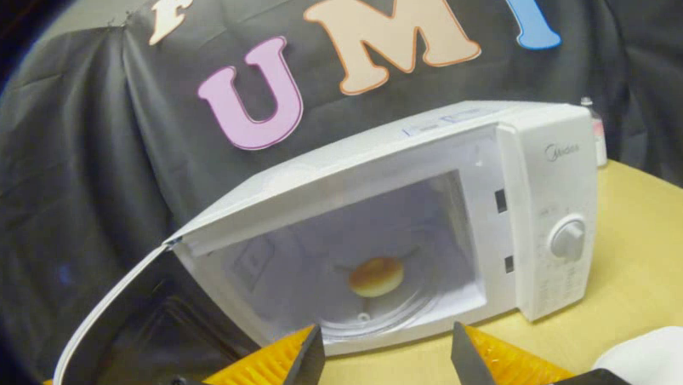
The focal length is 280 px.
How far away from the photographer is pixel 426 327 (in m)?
0.254

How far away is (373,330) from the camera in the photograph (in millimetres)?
268

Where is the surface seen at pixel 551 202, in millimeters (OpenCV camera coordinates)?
(157, 4, 159)

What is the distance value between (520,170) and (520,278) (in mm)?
135

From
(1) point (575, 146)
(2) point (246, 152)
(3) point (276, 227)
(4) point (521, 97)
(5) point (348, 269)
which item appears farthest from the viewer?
(2) point (246, 152)

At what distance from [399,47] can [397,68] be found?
0.062m

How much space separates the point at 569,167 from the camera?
0.147m

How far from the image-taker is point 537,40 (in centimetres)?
44.2

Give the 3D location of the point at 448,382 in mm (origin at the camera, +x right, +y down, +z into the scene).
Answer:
(101, 217, 192)

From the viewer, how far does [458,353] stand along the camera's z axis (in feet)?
0.353

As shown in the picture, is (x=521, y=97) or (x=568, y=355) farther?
(x=521, y=97)

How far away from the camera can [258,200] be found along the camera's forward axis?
21.3 centimetres

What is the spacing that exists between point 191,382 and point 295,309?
0.299m

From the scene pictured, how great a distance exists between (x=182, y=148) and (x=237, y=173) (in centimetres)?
21.2

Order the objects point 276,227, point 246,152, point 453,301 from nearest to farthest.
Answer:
point 276,227
point 453,301
point 246,152

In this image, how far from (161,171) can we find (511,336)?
959 millimetres

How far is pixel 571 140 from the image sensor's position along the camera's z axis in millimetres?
141

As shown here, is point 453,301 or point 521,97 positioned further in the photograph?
point 521,97

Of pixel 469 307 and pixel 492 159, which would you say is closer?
pixel 492 159

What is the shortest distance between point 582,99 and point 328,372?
884mm

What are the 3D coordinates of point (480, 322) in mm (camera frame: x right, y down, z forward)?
(161, 173, 252)

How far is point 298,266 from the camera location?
44.3 cm

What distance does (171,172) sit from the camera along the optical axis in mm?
720
